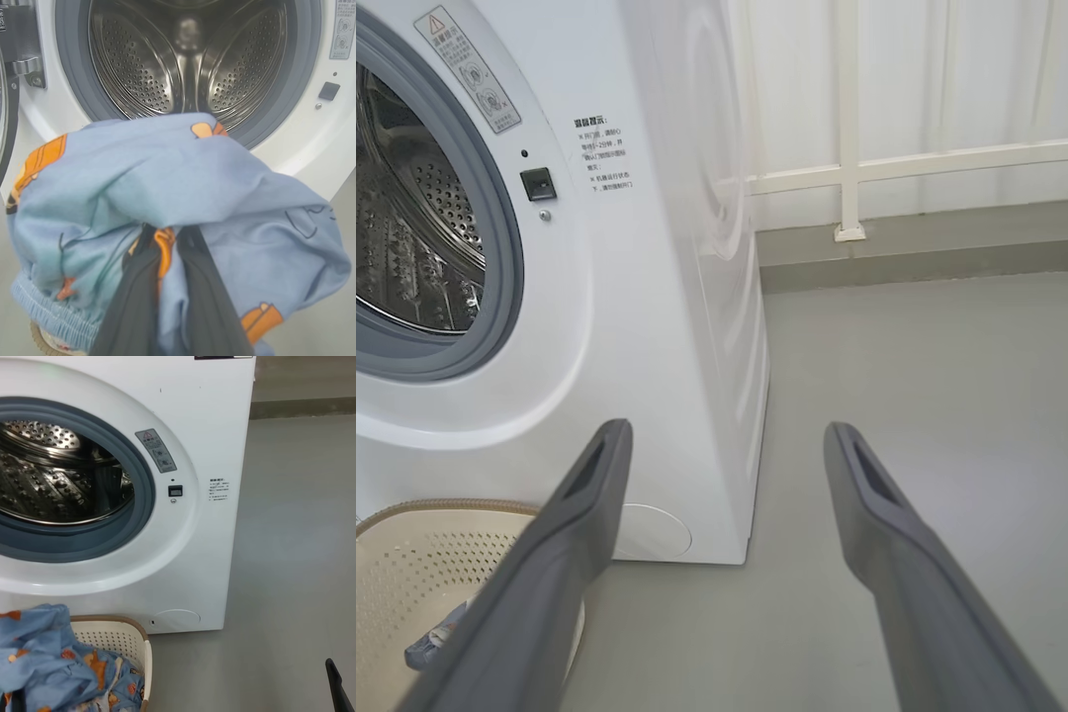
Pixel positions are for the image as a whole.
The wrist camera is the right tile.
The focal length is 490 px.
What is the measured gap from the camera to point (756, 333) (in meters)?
0.694

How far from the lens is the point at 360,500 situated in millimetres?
585

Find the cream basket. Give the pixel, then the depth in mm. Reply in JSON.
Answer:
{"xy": [406, 584], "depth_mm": 570}

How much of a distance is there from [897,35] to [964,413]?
0.738 metres

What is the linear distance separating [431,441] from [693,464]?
280 millimetres

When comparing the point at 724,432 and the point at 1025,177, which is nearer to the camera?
the point at 724,432

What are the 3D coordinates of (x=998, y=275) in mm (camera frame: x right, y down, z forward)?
(613, -173, 1044)

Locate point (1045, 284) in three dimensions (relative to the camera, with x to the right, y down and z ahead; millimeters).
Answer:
(670, -144, 975)

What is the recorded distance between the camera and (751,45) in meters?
0.963

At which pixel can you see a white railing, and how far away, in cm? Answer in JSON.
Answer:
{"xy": [1020, 148], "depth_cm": 96.9}

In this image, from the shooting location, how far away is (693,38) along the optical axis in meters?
0.393

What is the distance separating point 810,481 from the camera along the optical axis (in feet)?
2.130

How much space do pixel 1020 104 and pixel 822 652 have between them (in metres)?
1.052

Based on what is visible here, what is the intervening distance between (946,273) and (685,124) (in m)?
0.890

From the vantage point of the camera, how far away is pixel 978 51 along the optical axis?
36.11 inches

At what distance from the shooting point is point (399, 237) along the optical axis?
56.6cm

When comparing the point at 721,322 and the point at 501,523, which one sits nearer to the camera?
the point at 721,322

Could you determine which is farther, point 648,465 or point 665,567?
point 665,567

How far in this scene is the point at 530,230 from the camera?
0.362 metres
